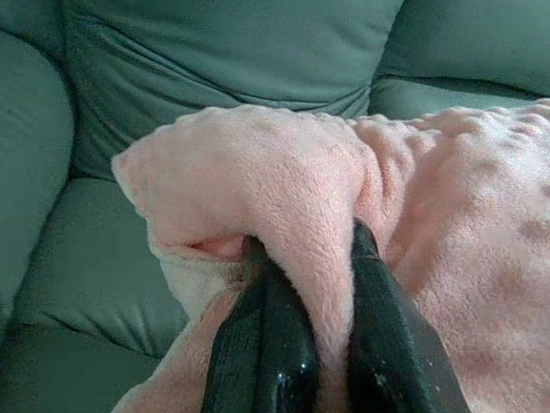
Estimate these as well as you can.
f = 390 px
Comparing how far the surface at (x=345, y=385) and the surface at (x=367, y=30) are from the camera, the farther is the surface at (x=367, y=30).
Comparing how far the surface at (x=242, y=88) and the surface at (x=120, y=282) are from the camera, the farther is the surface at (x=242, y=88).
Comparing how far the surface at (x=7, y=138) and the surface at (x=456, y=130) are from the camera, the farther is the surface at (x=7, y=138).
A string stretched from the surface at (x=242, y=88) to the surface at (x=345, y=385) would measure 561 mm.
Along the camera's viewing axis, the surface at (x=521, y=209) is 104 mm out.
The direct distance between the surface at (x=521, y=209) and the surface at (x=120, y=282) works out to 463 mm.
The direct distance between the surface at (x=367, y=30) and the surface at (x=7, y=138) works out to 518 mm.
